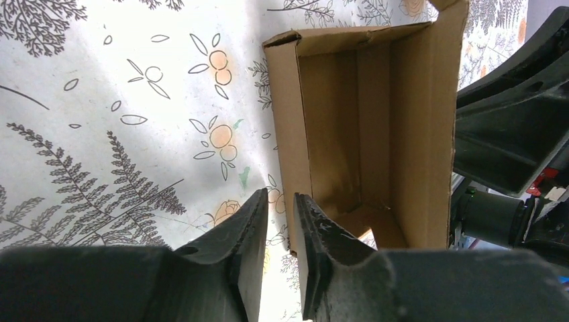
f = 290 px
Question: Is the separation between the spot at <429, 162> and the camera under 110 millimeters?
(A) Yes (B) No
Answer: B

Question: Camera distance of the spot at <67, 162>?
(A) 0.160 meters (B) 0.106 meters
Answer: B

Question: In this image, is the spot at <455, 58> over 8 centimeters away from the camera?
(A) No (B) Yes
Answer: B

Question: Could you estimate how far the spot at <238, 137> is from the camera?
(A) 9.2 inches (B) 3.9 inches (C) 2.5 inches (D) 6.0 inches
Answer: D

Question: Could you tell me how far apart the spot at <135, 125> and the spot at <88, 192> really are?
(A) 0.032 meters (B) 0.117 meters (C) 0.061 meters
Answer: A

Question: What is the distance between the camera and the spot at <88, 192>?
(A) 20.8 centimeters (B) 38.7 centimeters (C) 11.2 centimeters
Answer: C

